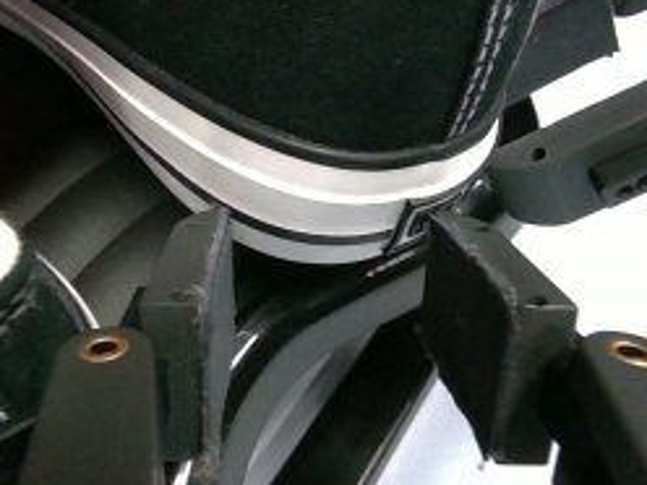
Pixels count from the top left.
Input: Can you tell if point <436, 29> is more than 20 cm away from the camera?
Output: No
Input: Is point <337, 110> nearer than 18 cm to the camera or not?
Output: Yes
Input: Estimate how far point <554, 209> lies from point <382, 410> in the physical scene. Give it in centimetres. Round it.
Output: 13 cm
Input: Distance of point <559, 97> from the lens in centimetres? Round it.
Output: 34 cm
Input: Can you tell if point <330, 168> is more than 20 cm away from the camera?
Output: No
